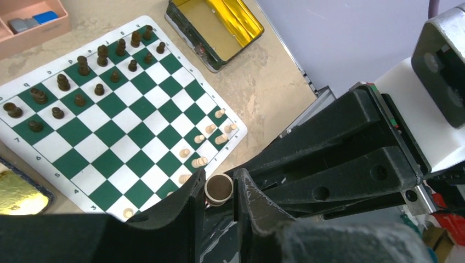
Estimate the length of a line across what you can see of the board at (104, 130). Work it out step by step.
Physical span ~ 33.4 cm
Opposite edges: (34, 168), (203, 78)
Apparent span = sqrt((203 - 34)**2 + (168 - 78)**2) = 191 px
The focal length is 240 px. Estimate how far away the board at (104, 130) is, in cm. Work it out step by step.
Distance = focal length * physical span / apparent span = 240 * 33.4 / 191 = 42.0 cm
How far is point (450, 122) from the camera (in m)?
0.115
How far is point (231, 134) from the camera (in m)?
0.526
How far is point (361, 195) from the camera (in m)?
0.120
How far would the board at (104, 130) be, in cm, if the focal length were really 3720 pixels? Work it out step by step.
Distance = focal length * physical span / apparent span = 3720 * 33.4 / 191 = 650.5 cm
